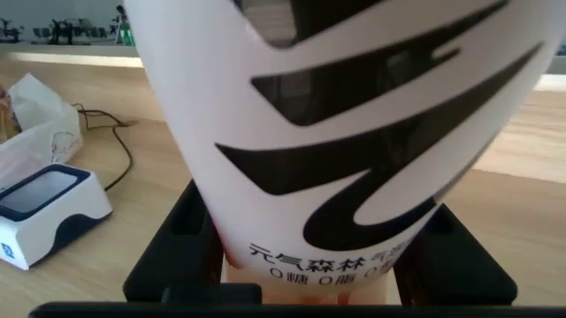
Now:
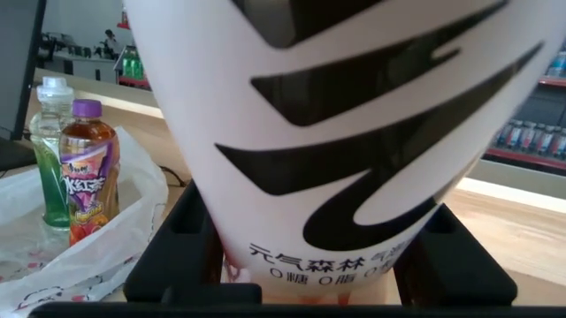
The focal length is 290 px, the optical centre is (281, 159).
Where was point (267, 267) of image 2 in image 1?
moved
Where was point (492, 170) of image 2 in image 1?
hidden
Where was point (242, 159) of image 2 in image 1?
on the gripper
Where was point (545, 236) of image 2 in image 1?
hidden
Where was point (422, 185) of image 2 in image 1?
on the gripper
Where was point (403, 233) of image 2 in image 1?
on the gripper
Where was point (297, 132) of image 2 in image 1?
moved
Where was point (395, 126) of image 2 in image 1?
on the gripper
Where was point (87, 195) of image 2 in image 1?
out of view
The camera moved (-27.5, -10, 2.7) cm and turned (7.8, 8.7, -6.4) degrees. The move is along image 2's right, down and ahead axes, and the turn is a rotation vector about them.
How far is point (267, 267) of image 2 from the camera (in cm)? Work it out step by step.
Same point in image 1: it moved, so can't triangulate
Estimated depth ≈ 7.4 cm
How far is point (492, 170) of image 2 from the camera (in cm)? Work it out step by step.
Same point in image 1: hidden, so can't triangulate
Estimated depth ≈ 46.8 cm
